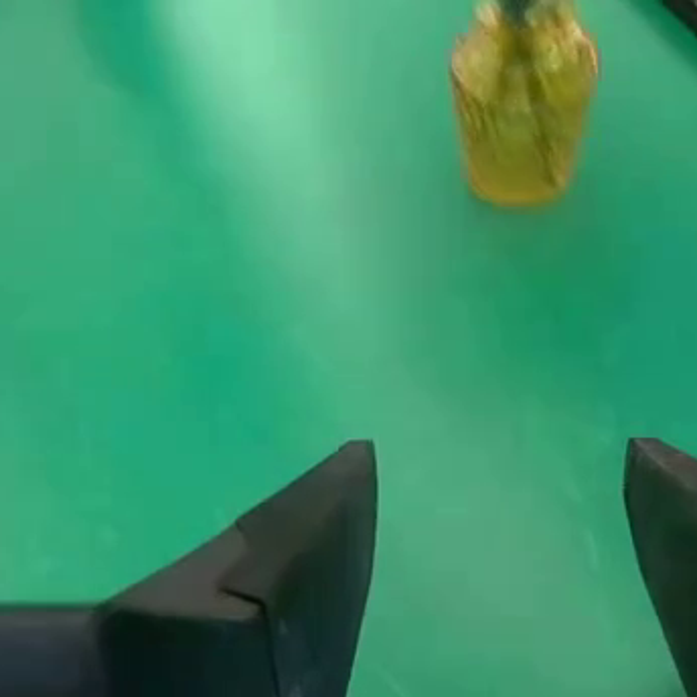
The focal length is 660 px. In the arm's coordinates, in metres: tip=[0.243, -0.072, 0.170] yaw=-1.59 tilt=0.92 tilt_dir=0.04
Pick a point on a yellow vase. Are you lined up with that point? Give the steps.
Yellow vase: at (521, 122)
Where the gripper would land if lowered vertically: (492, 642)
Gap right in the picture: about 0.025 m
Gap up in the picture: about 0.223 m
Picture right, in the arm's axes = (cos(yaw), sin(yaw)) = (cos(-1.59), sin(-1.59)) = (-0.019, -1.000)
Picture up, in the arm's axes = (-sin(yaw), cos(yaw)) = (1.000, -0.019)
Move = gap right * picture right + gap up * picture up = 0.025 * (-0.019, -1.000) + 0.223 * (1.000, -0.019) = (0.223, -0.029) m
New position = tip + move = (0.243, -0.072) + (0.223, -0.029) = (0.466, -0.101) m
Distance to move = sqrt(0.223^2 + (-0.029)^2) = 0.225 m
Lined up (within 0.02 m)? 0.225 >= 0.02, so no
